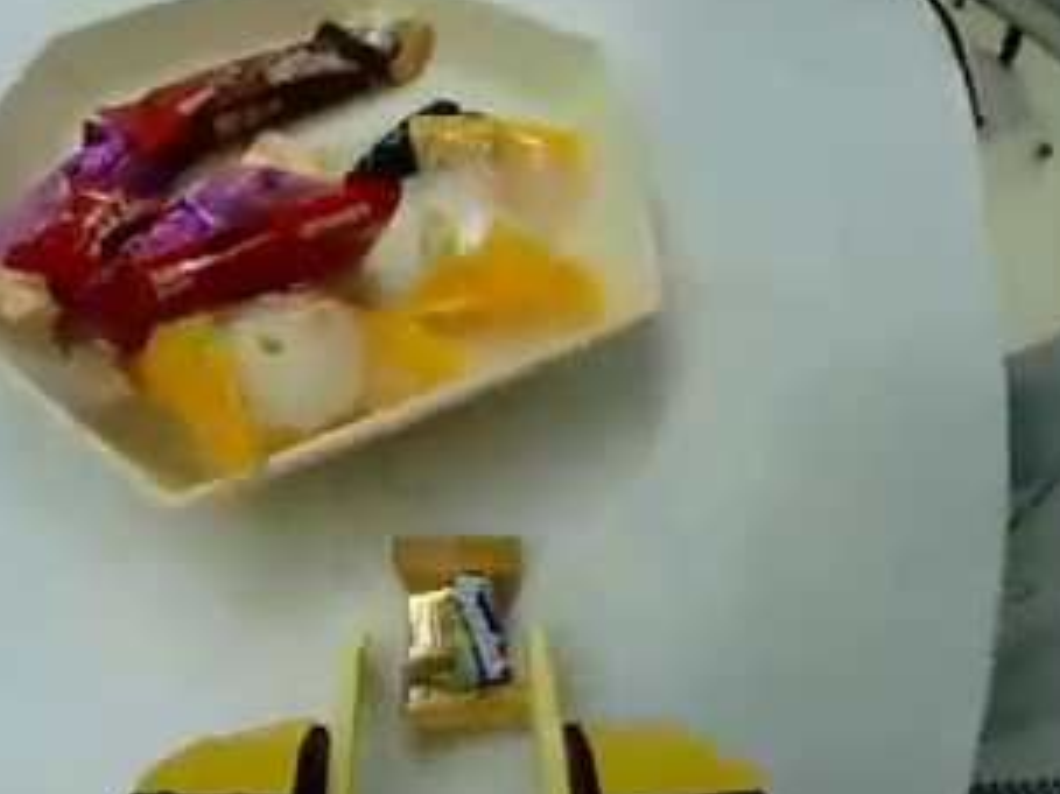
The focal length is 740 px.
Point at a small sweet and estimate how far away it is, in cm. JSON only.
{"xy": [463, 578], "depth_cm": 14.8}
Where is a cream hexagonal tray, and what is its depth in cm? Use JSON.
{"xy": [509, 64], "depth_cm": 23.8}
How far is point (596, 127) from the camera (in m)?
0.212
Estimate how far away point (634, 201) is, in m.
0.183
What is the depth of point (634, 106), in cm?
25.9
